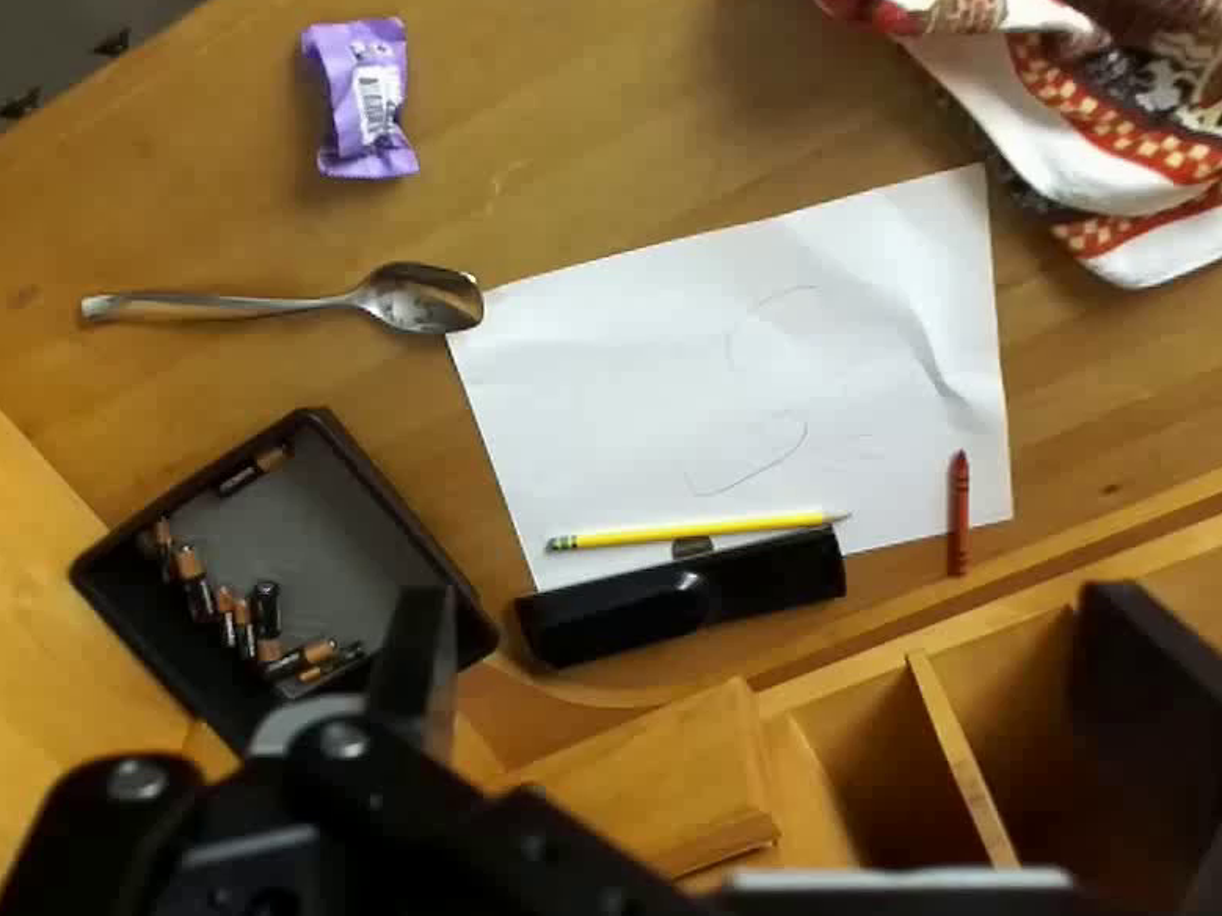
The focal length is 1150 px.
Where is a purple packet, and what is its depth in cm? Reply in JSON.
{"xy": [353, 50], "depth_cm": 50.6}
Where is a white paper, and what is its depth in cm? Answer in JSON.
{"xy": [738, 372], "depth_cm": 62.1}
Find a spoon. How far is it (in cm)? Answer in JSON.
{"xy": [424, 297], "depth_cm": 57.6}
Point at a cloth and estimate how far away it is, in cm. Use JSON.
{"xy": [1163, 43], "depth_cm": 50.4}
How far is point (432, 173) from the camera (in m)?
0.56
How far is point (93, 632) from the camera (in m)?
0.62
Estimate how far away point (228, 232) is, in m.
0.58
